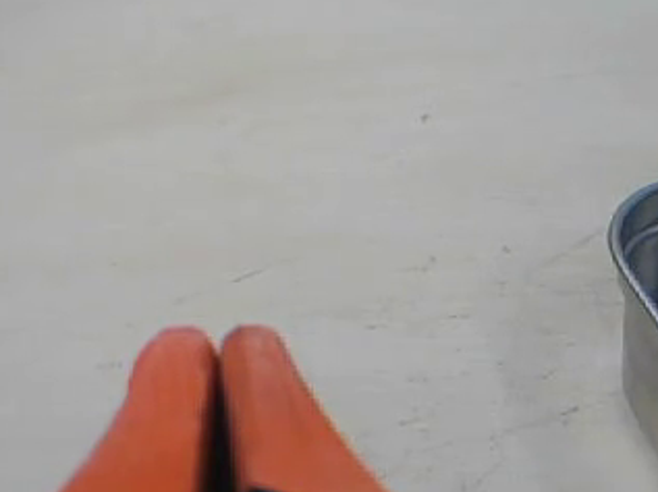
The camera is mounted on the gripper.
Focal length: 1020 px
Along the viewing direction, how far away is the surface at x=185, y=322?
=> 37.5 cm.
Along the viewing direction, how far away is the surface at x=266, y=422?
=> 9.4 cm.
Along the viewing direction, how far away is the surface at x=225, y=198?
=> 43.2 cm.
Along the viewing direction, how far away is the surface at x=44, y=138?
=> 46.8 cm.
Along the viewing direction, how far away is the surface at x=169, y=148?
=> 46.0 cm.
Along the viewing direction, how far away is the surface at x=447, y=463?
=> 33.0 cm.
